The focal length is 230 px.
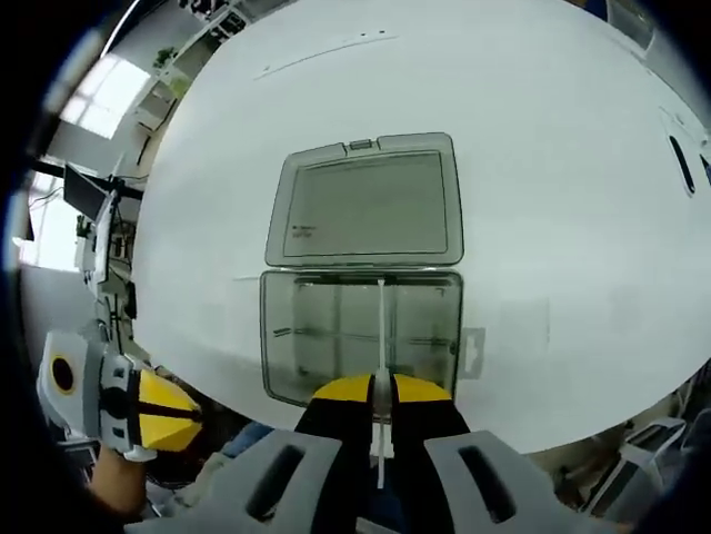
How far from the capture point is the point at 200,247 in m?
0.281

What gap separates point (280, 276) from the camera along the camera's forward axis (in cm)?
20.2

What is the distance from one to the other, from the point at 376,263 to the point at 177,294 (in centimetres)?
36.3

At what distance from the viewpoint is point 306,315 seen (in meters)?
0.223

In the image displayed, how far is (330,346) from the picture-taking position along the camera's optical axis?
215 millimetres

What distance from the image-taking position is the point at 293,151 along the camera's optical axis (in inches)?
9.73

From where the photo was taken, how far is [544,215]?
173 millimetres

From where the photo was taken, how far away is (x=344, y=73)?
0.243 meters

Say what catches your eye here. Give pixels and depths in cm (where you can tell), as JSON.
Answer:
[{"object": "open box", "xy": [361, 334], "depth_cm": 20.8}, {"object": "white table", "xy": [578, 199]}]

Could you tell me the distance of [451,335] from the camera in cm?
18.8

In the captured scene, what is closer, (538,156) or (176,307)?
(538,156)

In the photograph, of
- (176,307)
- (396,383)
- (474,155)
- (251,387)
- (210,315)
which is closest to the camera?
(396,383)

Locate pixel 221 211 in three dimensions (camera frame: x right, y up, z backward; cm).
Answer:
(-21.6, 8.4, -27.3)

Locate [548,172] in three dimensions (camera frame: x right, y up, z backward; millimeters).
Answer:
(174, 99, -172)

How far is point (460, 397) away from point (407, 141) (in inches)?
9.24

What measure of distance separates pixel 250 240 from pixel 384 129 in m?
0.200

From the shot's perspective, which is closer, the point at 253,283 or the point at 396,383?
the point at 396,383

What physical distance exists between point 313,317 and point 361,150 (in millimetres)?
166
